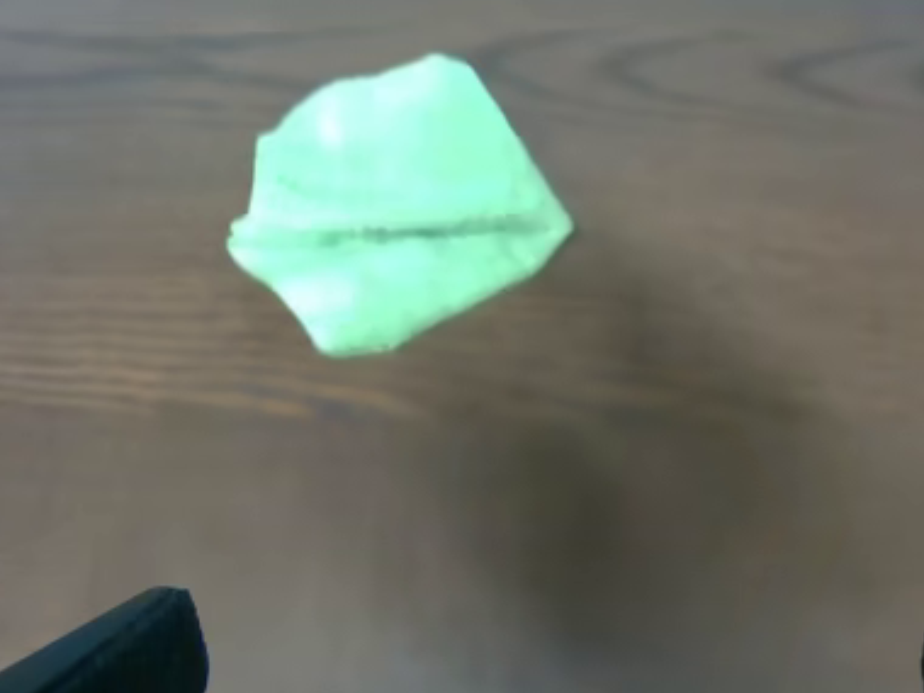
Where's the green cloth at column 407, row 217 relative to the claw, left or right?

left

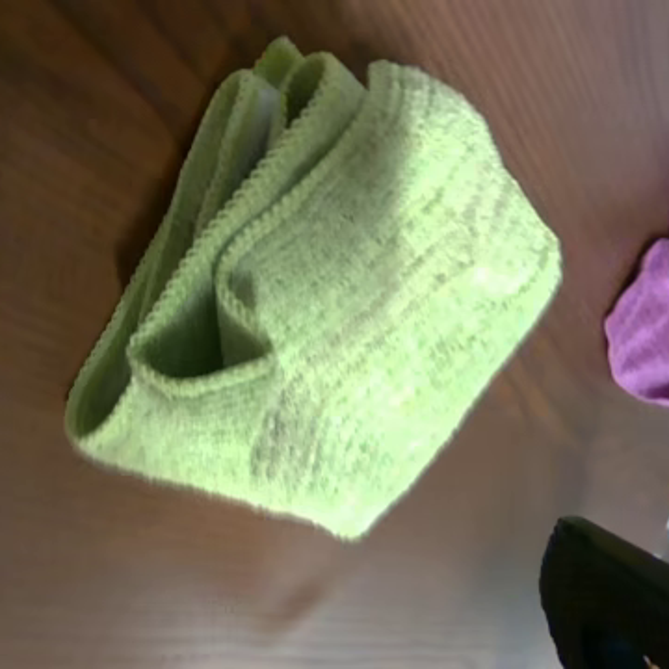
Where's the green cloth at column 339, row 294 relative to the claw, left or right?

right

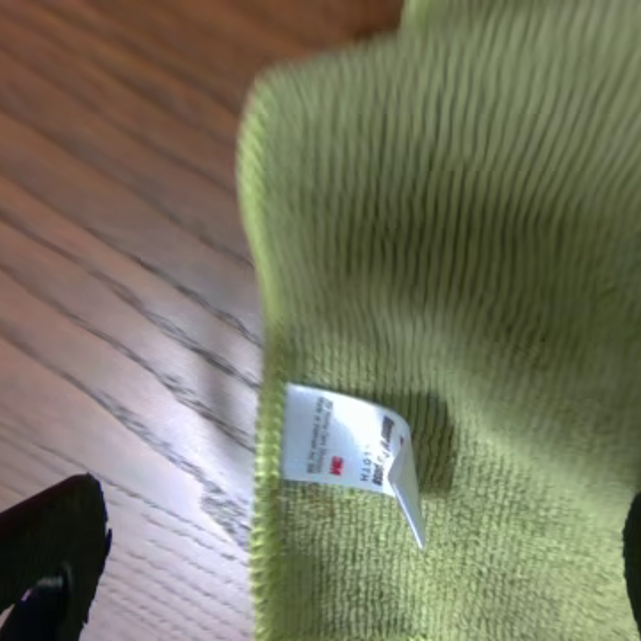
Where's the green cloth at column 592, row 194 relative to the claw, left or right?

right

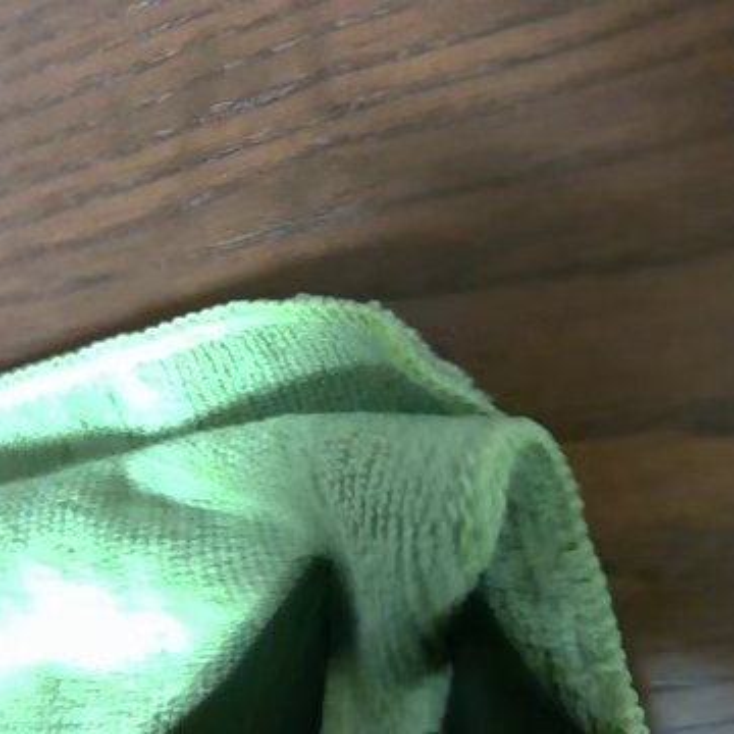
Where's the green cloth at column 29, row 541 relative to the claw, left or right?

left

